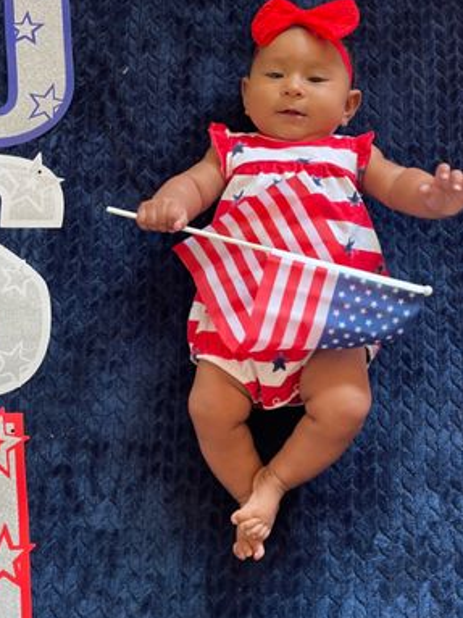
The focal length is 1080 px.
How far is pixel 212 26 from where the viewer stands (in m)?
1.42

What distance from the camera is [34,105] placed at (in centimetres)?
143

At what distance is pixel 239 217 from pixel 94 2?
0.41 metres

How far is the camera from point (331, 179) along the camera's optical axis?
1267mm

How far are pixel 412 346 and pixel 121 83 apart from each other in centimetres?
51

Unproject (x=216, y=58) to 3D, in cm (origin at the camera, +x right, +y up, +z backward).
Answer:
(-2, 33, -141)

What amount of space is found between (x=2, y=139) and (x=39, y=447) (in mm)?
403

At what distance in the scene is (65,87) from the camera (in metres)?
1.43

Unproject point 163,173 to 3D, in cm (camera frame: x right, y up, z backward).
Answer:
(-9, 17, -139)

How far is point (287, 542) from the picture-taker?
1284mm

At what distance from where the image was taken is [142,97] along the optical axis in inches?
55.8

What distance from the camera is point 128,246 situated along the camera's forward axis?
1.38 m

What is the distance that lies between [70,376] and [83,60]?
1.38ft

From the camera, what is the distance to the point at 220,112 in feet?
4.58

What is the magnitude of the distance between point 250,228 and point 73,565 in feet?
1.48

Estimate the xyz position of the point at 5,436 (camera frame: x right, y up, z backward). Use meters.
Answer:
(-0.28, -0.16, -1.35)

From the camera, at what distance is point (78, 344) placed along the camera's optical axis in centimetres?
136

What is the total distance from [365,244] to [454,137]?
226mm
